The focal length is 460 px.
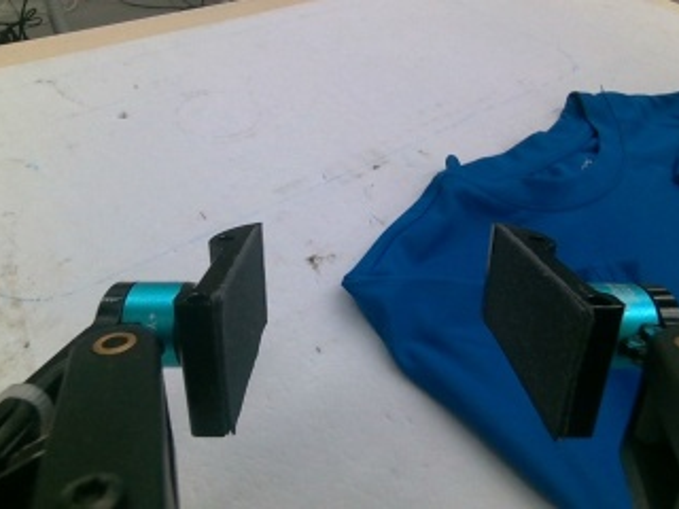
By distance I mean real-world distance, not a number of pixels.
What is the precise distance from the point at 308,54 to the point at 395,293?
0.225 metres

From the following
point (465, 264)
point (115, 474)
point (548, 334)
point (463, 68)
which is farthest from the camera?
point (463, 68)

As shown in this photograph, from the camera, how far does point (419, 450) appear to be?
0.151m

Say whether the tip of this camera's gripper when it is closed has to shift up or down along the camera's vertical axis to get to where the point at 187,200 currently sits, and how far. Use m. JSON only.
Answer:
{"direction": "up", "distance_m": 0.028}

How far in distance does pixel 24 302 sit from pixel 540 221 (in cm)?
22.9

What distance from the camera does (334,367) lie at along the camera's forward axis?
16.8cm

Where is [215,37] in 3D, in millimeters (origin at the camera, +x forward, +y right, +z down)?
(342, -93, -163)

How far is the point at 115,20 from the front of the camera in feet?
6.069

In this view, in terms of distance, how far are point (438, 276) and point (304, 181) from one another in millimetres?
87

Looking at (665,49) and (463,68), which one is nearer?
(463,68)

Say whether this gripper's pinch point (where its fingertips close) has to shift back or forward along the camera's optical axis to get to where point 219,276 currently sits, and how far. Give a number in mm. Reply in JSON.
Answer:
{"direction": "back", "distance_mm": 29}

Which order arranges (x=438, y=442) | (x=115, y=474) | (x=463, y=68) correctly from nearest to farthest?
(x=115, y=474)
(x=438, y=442)
(x=463, y=68)

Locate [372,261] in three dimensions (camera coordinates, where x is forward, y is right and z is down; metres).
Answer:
(0.196, 0.014, 0.003)

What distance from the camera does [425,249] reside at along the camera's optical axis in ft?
0.675

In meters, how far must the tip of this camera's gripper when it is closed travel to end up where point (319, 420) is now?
0.071

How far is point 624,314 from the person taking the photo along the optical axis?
3.05 inches

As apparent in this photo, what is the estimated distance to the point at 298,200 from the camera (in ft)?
0.747

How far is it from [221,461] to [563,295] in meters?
0.115

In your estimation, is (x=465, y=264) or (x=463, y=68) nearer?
(x=465, y=264)

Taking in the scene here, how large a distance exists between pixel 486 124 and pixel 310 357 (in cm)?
19.8

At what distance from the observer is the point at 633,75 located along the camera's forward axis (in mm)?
355

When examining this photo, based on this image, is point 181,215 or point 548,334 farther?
point 181,215

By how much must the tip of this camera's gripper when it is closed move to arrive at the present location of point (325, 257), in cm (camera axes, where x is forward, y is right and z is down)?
(9.3, -1.5, -0.1)

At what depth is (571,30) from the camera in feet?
1.327

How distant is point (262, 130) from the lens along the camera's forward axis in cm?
26.6

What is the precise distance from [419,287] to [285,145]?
0.390ft

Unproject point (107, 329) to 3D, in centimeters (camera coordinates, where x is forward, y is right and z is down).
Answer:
(7.3, -3.7, 1.2)
